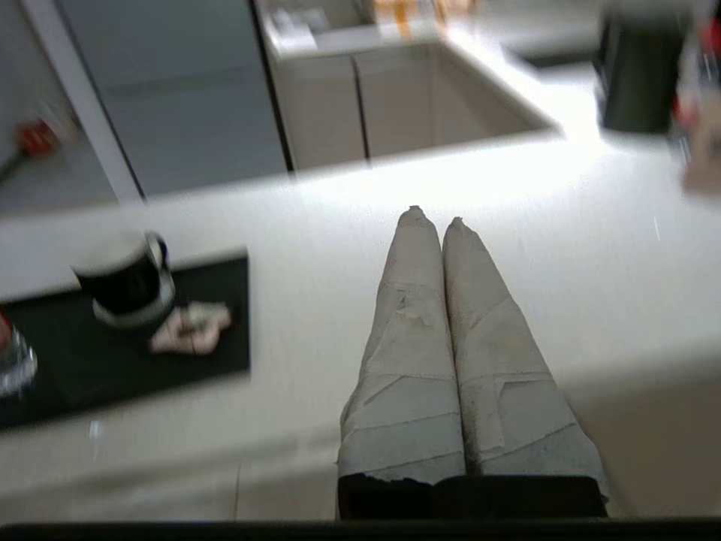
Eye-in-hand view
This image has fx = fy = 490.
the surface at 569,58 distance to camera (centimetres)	136.4
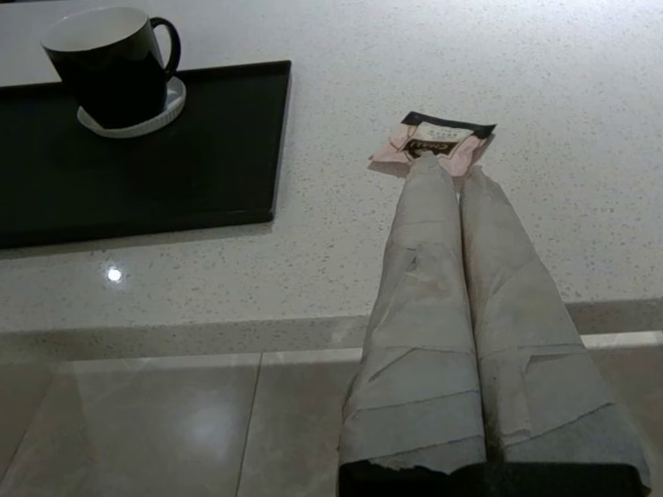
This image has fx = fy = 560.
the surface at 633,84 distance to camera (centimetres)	50.0
